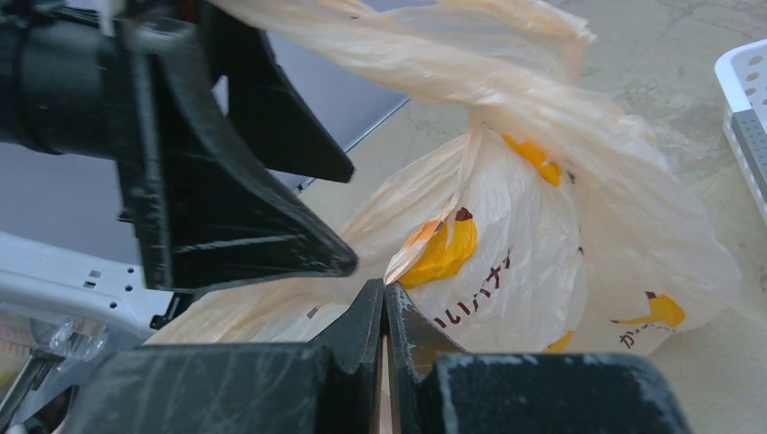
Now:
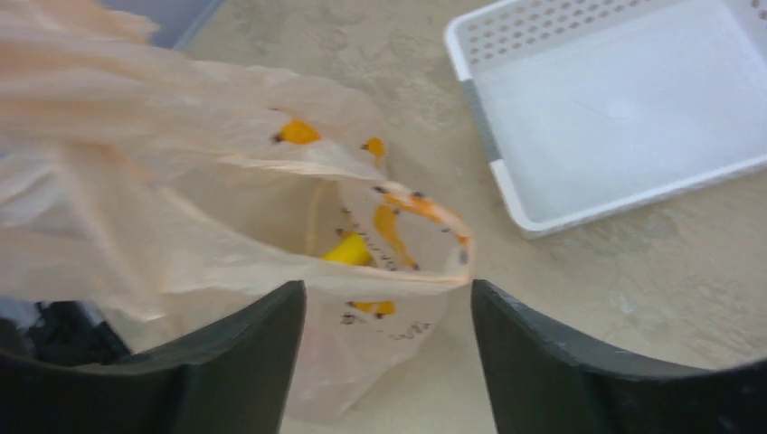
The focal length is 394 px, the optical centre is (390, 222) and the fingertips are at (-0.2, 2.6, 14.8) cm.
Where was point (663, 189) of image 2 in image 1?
out of view
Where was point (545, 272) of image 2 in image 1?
out of view
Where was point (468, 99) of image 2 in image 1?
[747, 132]
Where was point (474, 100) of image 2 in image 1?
[756, 132]
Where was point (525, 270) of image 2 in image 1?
out of view
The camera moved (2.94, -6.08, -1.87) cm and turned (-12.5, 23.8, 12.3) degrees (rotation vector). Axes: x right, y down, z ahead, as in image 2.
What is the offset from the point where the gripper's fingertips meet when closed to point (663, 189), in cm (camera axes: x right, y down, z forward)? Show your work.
Same point in image 1: out of view, so can't triangulate
Depth by eye: about 28.2 cm
Right of the camera: about 19.8 cm
Down from the camera: about -2.4 cm
From the fingertips = (right, down, depth) - fingertips = (19.8, -2.4, 28.2) - (-0.2, 2.6, 14.8) = (20.0, -5.0, 13.4) cm
Is that point where the fingertips would close? no
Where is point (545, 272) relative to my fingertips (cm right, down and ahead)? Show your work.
Same point in image 1: out of view, so can't triangulate
Depth by eye: about 36.3 cm
Right of the camera = (x - centre x) * depth / focal length = (545 - 390) * 36.3 / 394 = 14.3 cm
Down from the camera = (y - centre y) * depth / focal length = (272 - 222) * 36.3 / 394 = 4.6 cm
From the fingertips = (right, down, depth) - fingertips = (14.3, 4.6, 36.3) - (-0.2, 2.6, 14.8) = (14.5, 2.0, 21.5) cm
Is that point where the fingertips would close? no
